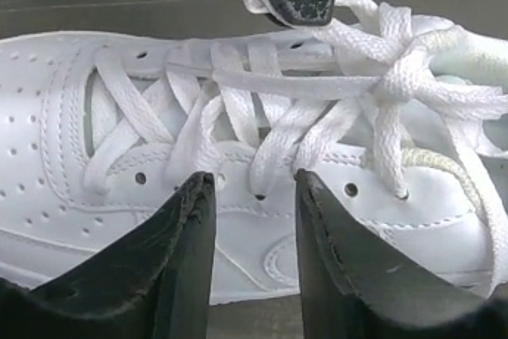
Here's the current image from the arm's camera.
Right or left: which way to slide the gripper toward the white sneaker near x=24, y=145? Left
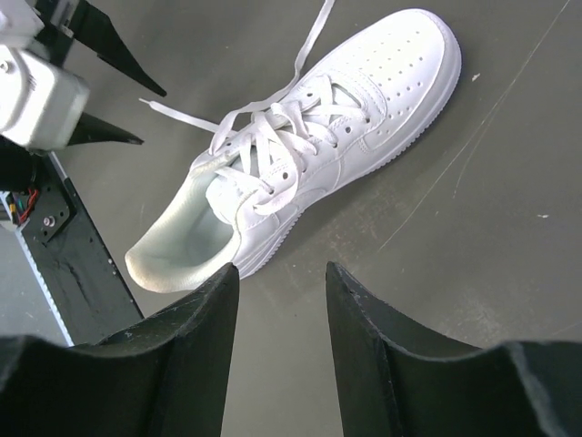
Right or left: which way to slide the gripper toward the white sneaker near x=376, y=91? Right
